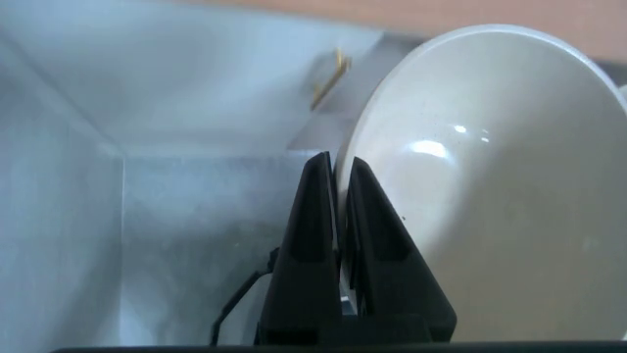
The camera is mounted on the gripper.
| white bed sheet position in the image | no white bed sheet in view |
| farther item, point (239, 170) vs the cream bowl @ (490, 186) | point (239, 170) |
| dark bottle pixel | no dark bottle visible |
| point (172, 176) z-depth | 88.3 cm |
